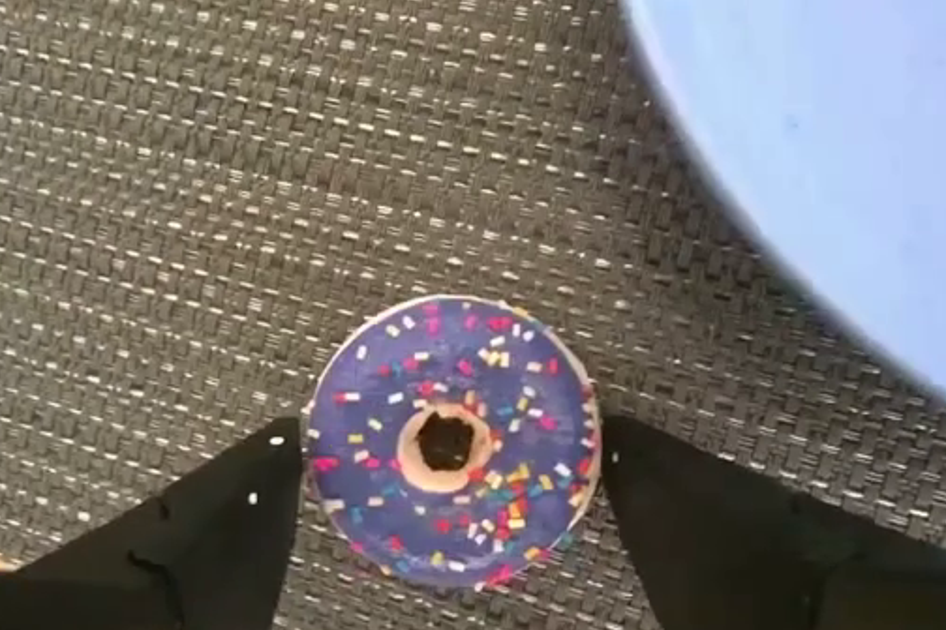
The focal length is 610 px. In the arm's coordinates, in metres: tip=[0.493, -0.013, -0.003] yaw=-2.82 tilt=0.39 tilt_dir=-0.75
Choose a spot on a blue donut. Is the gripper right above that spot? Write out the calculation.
Blue donut: pixel (453, 441)
Going straight down, the gripper lands at: (451, 440)
Offset right in the picture: about 0.002 m
Offset up in the picture: about 0.002 m
Picture right, in the arm's axes = (cos(yaw), sin(yaw)) = (cos(-2.82), sin(-2.82)) = (-0.949, -0.316)
Picture up, in the arm's axes = (-sin(yaw), cos(yaw)) = (0.316, -0.949)
Move = offset right * picture right + offset up * picture up = 0.002 * (-0.949, -0.316) + 0.002 * (0.316, -0.949) = (-0.001, -0.003) m
Target = tip + move = (0.493, -0.013) + (-0.001, -0.003) = (0.492, -0.016) m
Length of the move = sqrt((-0.001)^2 + (-0.003)^2) = 0.003 m
Lined up (within 0.02 m)? 0.003 < 0.02, so yes
